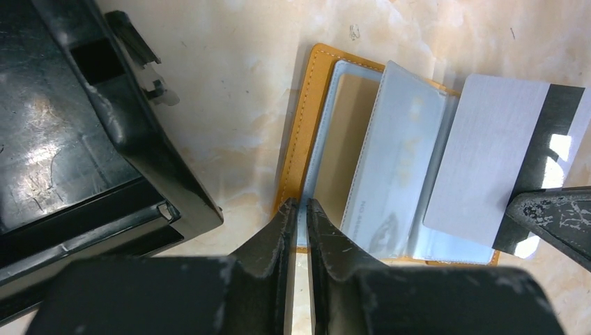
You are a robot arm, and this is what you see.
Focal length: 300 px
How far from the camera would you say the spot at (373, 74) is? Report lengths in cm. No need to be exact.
15 centimeters.

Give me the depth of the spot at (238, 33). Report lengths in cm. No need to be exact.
14 centimeters.

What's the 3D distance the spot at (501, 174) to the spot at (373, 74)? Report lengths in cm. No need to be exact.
8 centimeters.

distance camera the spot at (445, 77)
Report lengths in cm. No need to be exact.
17 centimeters.

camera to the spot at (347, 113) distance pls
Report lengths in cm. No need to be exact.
15 centimeters.

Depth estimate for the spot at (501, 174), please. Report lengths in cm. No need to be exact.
15 centimeters.

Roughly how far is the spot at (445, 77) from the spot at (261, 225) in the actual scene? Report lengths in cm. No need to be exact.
14 centimeters.

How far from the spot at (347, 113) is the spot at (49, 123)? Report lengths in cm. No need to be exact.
13 centimeters.

